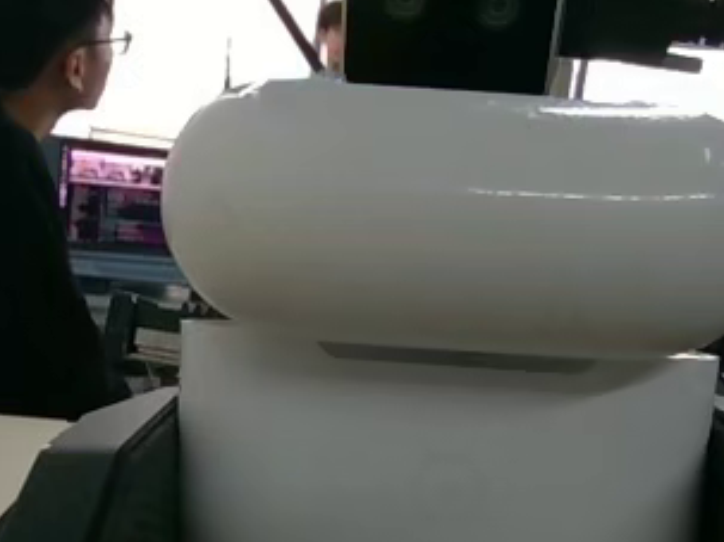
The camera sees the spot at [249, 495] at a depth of 8.6 cm.
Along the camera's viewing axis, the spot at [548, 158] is 7.8 cm out.
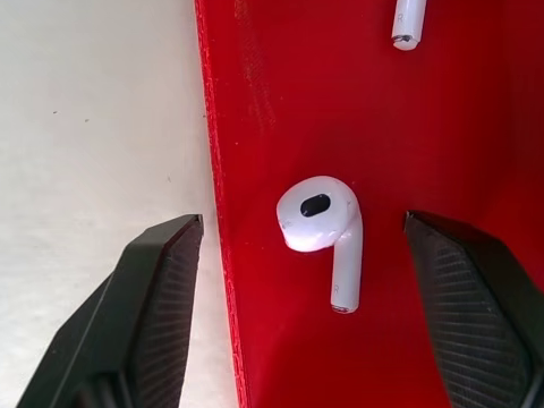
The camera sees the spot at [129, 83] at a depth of 10.9 cm.
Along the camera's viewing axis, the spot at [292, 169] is 10.5 cm out.
